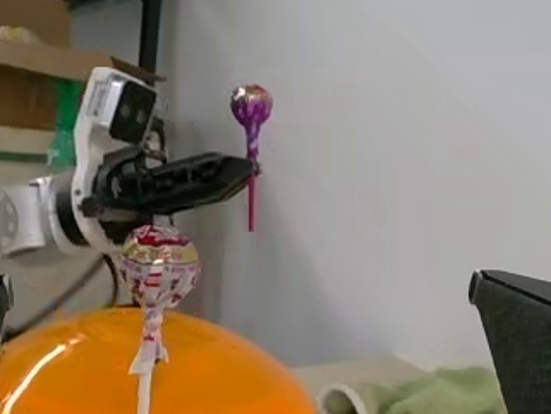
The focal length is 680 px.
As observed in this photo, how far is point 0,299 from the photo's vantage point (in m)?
0.095

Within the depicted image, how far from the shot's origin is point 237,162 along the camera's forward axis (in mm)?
405

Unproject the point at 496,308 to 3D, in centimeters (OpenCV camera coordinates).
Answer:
(3.1, 1.4, 9.9)

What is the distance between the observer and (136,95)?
45.0cm

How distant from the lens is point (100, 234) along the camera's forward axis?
1.438 ft

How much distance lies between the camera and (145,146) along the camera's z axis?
449 millimetres

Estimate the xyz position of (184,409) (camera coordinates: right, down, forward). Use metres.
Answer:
(-0.033, 0.073, 0.238)

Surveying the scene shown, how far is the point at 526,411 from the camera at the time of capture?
0.089 metres

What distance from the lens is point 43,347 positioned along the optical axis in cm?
27.2

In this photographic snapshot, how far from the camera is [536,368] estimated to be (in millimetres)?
86

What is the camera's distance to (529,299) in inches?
3.52
